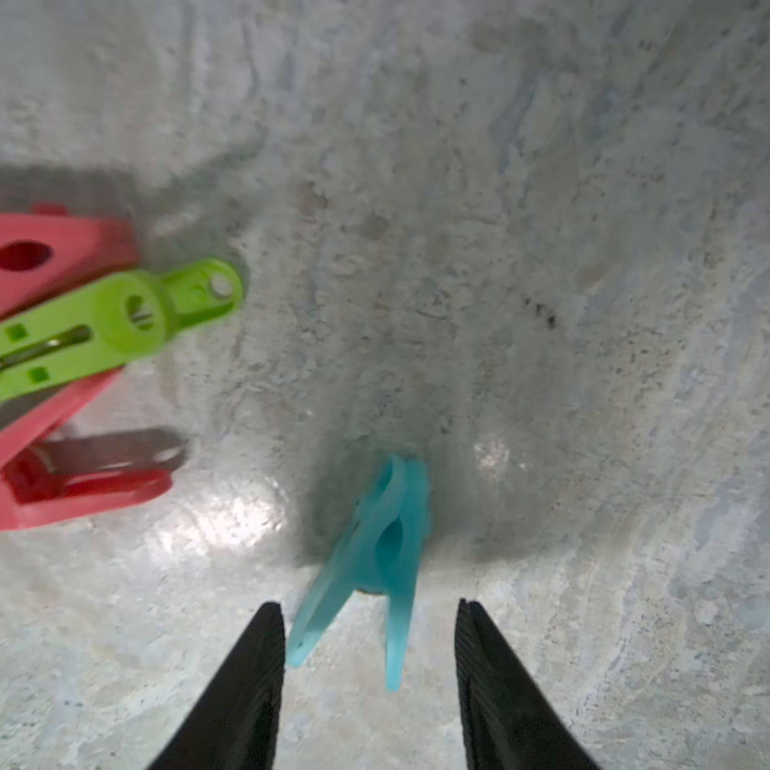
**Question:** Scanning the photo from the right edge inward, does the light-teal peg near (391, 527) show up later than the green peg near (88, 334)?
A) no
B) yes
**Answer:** A)

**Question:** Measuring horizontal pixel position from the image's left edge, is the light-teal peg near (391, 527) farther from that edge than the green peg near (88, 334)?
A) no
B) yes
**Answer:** B)

